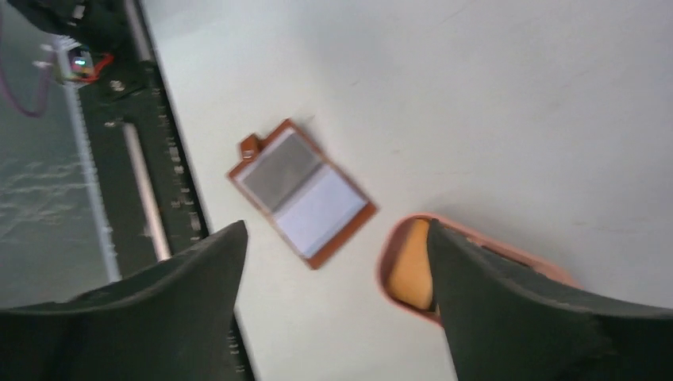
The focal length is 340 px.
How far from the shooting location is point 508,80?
408 mm

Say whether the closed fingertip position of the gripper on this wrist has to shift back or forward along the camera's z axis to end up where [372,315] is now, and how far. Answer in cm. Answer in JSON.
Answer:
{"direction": "forward", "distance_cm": 23.1}

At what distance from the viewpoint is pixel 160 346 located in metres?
0.079

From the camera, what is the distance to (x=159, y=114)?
46.4cm

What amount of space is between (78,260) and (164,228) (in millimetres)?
123

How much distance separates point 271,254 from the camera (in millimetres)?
409

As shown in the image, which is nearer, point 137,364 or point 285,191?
point 137,364

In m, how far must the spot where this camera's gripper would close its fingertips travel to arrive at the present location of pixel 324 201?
0.252

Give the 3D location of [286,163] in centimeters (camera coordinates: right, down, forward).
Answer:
(-6.3, -3.3, 40.8)

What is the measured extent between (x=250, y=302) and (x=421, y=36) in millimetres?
389

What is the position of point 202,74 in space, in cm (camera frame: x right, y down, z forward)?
(-18.8, -16.0, 46.9)

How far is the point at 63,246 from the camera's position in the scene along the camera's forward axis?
44.5 cm

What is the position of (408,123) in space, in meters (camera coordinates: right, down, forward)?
(0.083, -0.081, 0.415)

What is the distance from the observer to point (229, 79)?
46.1 cm

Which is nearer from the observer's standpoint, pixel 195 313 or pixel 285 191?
pixel 195 313

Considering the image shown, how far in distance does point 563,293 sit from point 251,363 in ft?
1.278

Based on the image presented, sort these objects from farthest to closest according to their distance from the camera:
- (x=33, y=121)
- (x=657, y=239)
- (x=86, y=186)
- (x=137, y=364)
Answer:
(x=33, y=121)
(x=86, y=186)
(x=657, y=239)
(x=137, y=364)

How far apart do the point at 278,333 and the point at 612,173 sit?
41.4cm

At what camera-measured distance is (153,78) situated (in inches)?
18.80

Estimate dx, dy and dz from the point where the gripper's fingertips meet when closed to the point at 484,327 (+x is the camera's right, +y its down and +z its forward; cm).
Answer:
(4.2, 2.1, -5.6)

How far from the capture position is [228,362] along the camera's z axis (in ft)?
1.282

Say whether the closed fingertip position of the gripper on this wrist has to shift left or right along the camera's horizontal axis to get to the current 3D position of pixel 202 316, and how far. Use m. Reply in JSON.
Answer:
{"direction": "left", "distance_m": 0.040}

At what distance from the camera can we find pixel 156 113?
1.527ft

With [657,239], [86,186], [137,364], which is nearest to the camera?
[137,364]

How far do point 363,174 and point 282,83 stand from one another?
0.534 feet

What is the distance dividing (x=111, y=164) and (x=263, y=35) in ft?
0.888

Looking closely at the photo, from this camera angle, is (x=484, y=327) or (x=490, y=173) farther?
(x=490, y=173)
